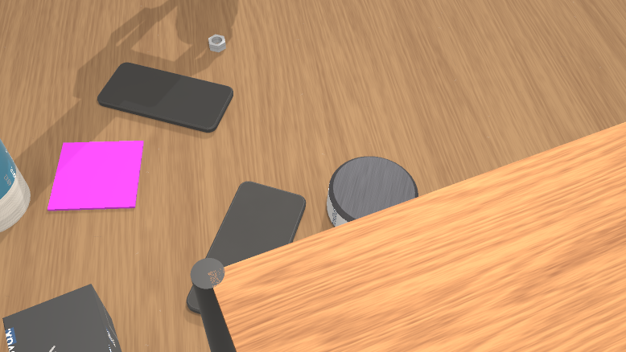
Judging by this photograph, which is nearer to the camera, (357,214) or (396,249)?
(396,249)

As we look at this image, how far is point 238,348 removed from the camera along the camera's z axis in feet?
0.890

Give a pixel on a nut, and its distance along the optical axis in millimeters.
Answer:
(216, 42), 718 millimeters

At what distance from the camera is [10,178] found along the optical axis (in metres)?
0.529

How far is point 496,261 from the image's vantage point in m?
0.304

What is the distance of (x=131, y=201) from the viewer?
574 mm

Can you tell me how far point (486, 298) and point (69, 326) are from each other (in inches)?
11.81

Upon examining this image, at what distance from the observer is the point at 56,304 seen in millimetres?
437

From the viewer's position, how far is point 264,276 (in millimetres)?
293

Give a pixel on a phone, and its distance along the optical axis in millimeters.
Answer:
(166, 96), 651 millimeters

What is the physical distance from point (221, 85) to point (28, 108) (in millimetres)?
215

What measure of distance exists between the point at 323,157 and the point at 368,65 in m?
0.151

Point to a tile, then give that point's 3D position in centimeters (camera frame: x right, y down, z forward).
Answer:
(96,176), at (-21.8, 0.0, 59.0)

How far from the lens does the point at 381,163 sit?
0.575 m

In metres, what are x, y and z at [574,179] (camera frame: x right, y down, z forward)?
(0.148, 0.002, 0.338)

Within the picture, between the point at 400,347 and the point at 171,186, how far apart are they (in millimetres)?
370

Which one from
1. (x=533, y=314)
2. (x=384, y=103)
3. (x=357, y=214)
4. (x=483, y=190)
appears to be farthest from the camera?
(x=384, y=103)

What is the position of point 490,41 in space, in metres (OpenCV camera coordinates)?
(0.222, -0.169, 0.741)

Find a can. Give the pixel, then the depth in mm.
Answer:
[367, 188], 556 mm

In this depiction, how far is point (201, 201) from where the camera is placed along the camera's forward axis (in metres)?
0.581

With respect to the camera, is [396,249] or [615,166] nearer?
[396,249]
